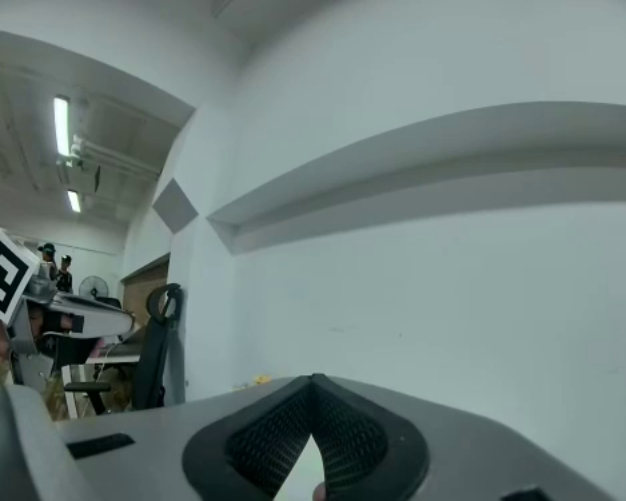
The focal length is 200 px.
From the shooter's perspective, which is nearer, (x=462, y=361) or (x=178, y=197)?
(x=462, y=361)

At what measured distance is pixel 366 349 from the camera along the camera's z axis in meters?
0.467

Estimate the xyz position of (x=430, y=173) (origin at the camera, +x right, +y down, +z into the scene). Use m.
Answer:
(0.303, -0.209, 0.479)

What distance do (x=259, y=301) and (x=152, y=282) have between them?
2.048m

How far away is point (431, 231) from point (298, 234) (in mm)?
418

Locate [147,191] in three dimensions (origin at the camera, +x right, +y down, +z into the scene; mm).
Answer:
(-2950, -1146, 3026)

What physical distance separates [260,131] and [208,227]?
0.464 m

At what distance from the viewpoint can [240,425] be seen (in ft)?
0.177

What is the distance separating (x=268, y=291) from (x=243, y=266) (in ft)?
0.691

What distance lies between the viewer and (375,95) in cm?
44.0

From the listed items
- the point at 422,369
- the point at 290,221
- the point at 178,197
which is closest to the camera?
the point at 422,369

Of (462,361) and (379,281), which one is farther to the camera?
(379,281)

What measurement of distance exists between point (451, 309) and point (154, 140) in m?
3.509

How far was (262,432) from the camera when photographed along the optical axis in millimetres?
60

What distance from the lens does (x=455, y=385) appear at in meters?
0.324

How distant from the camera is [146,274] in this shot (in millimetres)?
2283

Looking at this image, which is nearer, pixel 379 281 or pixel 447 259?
pixel 447 259

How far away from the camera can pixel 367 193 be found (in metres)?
0.577

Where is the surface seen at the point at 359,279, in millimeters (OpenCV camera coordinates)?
(125, 77, 529)

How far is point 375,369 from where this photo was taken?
0.437 metres

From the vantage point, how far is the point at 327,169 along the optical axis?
1.799ft

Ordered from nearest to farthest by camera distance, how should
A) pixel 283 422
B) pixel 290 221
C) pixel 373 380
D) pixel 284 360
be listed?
pixel 283 422 → pixel 373 380 → pixel 284 360 → pixel 290 221

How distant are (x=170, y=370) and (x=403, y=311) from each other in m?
1.030
